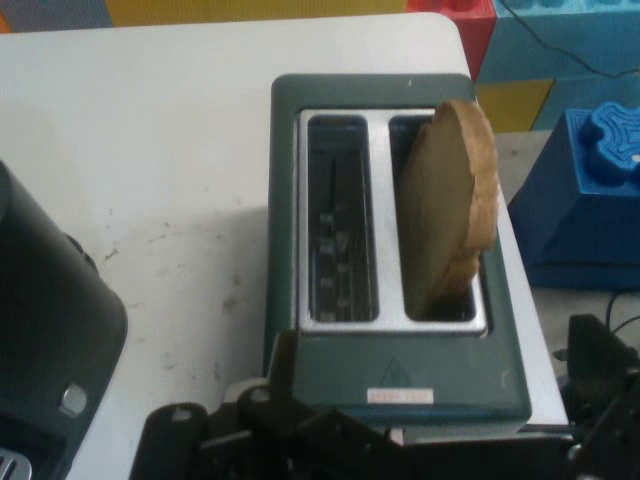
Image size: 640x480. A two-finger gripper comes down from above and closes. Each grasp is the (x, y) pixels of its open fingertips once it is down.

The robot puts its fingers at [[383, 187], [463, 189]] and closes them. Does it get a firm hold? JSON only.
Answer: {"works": false, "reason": "finger_hits_object"}

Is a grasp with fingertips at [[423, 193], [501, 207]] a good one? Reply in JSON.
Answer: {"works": true}

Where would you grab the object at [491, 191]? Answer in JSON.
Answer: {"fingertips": [[422, 183], [502, 184]]}

